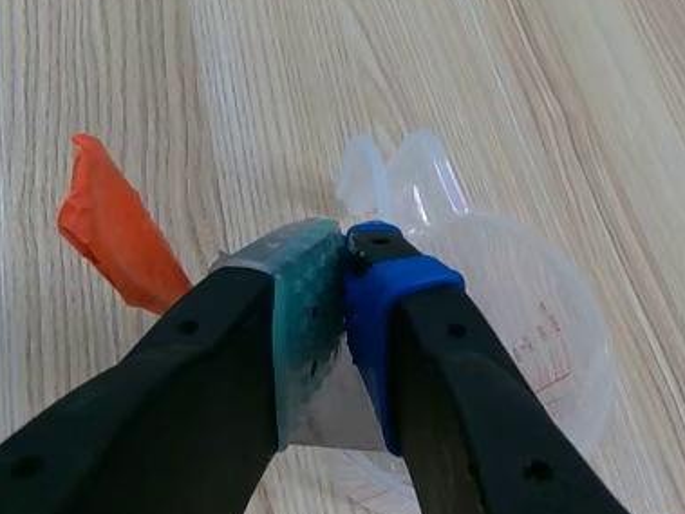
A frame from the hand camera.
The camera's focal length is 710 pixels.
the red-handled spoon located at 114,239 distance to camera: 10.9 centimetres
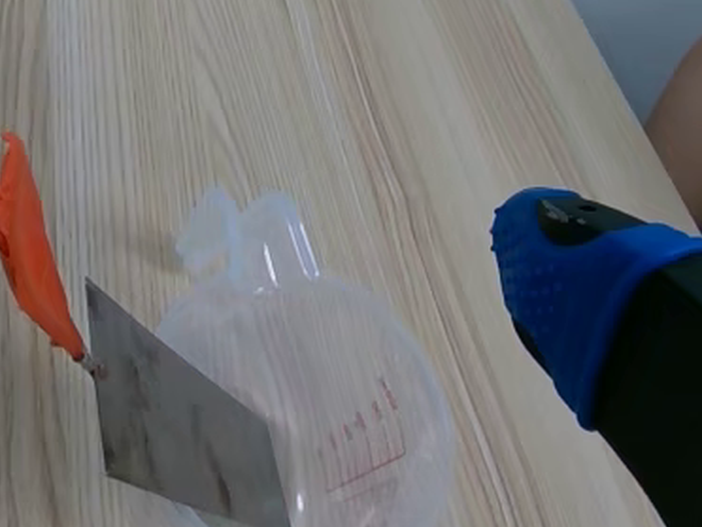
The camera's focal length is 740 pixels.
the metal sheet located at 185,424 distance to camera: 20.0 centimetres
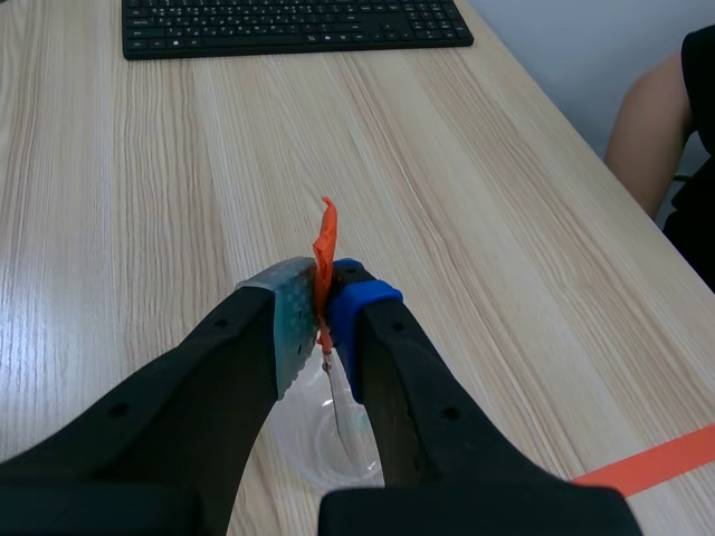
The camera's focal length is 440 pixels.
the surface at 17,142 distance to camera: 38.7 centimetres
